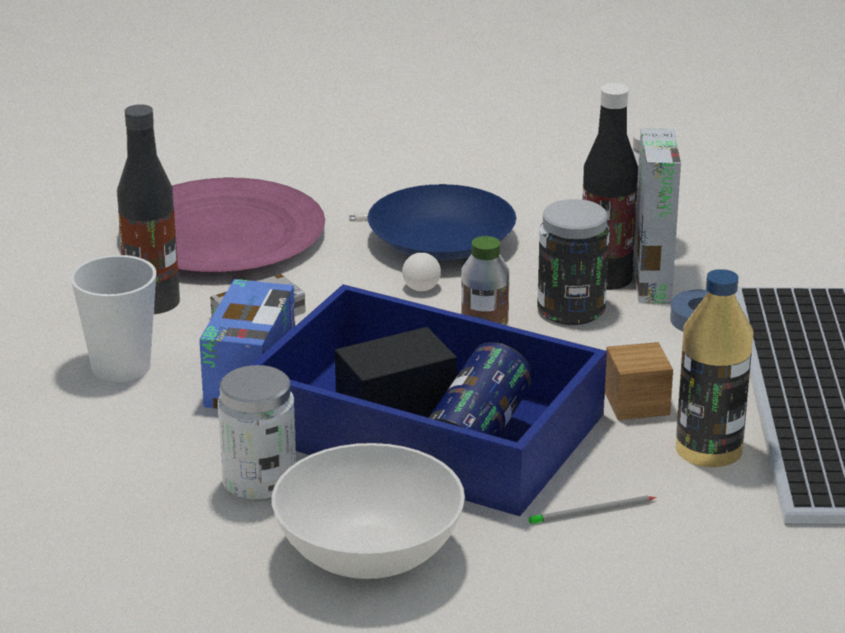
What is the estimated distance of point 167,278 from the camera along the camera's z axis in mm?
2282

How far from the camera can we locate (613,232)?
7.564 ft

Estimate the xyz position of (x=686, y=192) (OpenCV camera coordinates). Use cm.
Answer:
(32.1, -15.1, 255.3)

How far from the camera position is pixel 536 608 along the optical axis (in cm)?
184.2

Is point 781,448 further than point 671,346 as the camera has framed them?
No

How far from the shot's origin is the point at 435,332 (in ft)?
7.08

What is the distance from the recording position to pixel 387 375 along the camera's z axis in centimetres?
202.6

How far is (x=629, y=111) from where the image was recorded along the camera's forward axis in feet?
9.06

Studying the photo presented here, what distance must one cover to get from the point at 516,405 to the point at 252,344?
0.886 feet

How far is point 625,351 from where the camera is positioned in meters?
2.12

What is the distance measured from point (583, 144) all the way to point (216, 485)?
0.86 metres

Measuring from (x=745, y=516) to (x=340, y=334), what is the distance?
19.13 inches

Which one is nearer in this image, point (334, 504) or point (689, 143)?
point (334, 504)

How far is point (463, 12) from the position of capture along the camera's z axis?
10.056ft

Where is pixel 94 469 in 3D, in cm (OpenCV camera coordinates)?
(-31.8, 14.8, 203.3)

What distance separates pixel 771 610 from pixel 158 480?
0.60m

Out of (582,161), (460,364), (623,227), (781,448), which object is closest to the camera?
(781,448)
